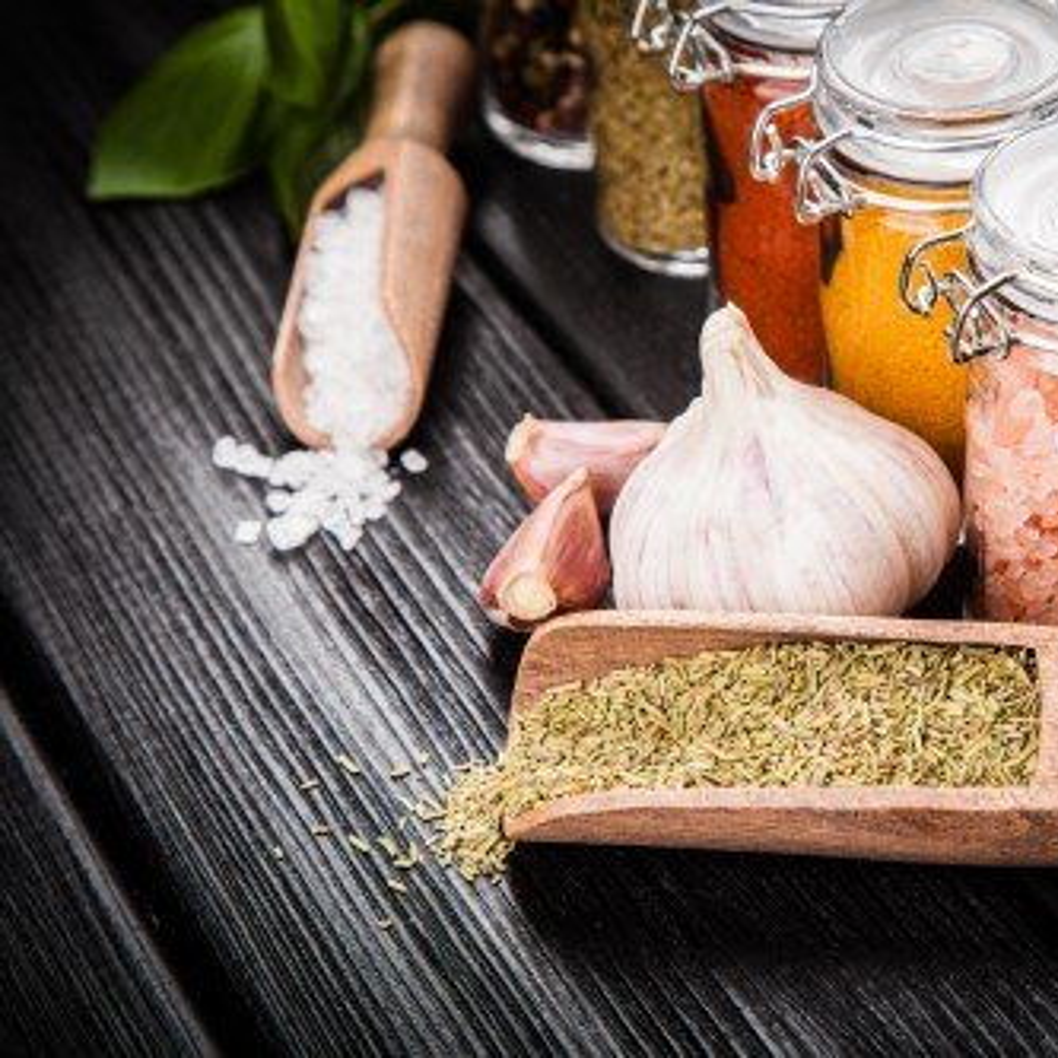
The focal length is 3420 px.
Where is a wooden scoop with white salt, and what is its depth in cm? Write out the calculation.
Pixel: (379, 255)
Opposite edges: (332, 446), (436, 23)
Span in the image = √((436 - 332)² + (446 - 23)²) = 436 px
Actual span ≈ 8.0 cm
Depth = focal length × actual span / span in the image = 3420 × 8.0 / 436 = 62.8 cm
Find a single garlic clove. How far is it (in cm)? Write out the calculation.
Pixel: (551, 560)
Opposite edges: (506, 627), (592, 490)
Span in the image = √((592 - 506)² + (627 - 490)²) = 162 px
Actual span ≈ 2.6 cm
Depth = focal length × actual span / span in the image = 3420 × 2.6 / 162 = 54.9 cm
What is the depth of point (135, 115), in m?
0.676
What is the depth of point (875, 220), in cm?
54.3
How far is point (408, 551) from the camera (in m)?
0.590
